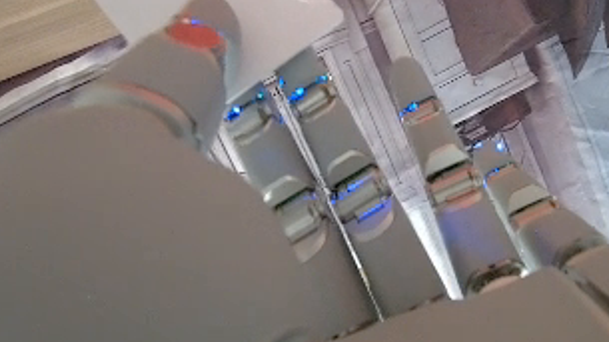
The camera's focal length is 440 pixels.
1. Find the distance between the point at (412, 183) and the camera.
[a] 41 centimeters [b] 71 centimeters [c] 122 centimeters [d] 24 centimeters
b
2. Say the depth of the point at (60, 95).
[a] 73 centimeters [b] 159 centimeters
a
3. Is the point at (56, 5) nearer than 90 centimeters to the camera or not?
[a] Yes [b] No
a
4. Give me the depth of the point at (460, 97).
[a] 70 centimeters [b] 251 centimeters [c] 132 centimeters
a
5. Tell me the distance from the viewpoint to the point at (552, 5).
[a] 20 centimeters [b] 37 centimeters [c] 11 centimeters [d] 68 centimeters
d
6. Could you tell me how far apart the point at (56, 27) and the point at (552, 5) really are?
[a] 72 centimeters [b] 37 centimeters [c] 140 centimeters [d] 19 centimeters
a
7. What's the z-distance of the point at (56, 27) from the camera?
[a] 30 centimeters [b] 61 centimeters [c] 15 centimeters
b
